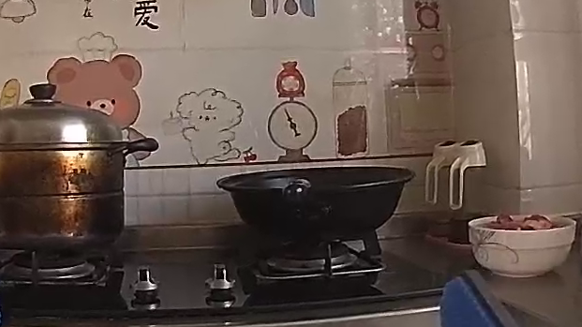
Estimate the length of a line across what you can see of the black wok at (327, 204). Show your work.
Real size: about 25.1 cm
Edges: (236, 208), (398, 201)
Size in pixels = sqrt((398 - 236)^2 + (208 - 201)^2) = 162 px
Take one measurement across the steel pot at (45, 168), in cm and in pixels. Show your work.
Real size: about 23.0 cm
Edges: (14, 250), (75, 106)
Size in pixels = sqrt((75 - 14)^2 + (250 - 106)^2) = 156 px
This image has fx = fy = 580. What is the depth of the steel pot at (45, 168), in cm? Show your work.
Distance from the camera = focal length * real size / size in pixels = 580 * 23.0 / 156 = 85.5 cm
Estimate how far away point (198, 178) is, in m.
1.173
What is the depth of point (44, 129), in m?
0.795
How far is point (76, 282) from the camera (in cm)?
79.4
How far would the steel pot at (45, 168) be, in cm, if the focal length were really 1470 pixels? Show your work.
Distance from the camera = focal length * real size / size in pixels = 1470 * 23.0 / 156 = 216.7 cm
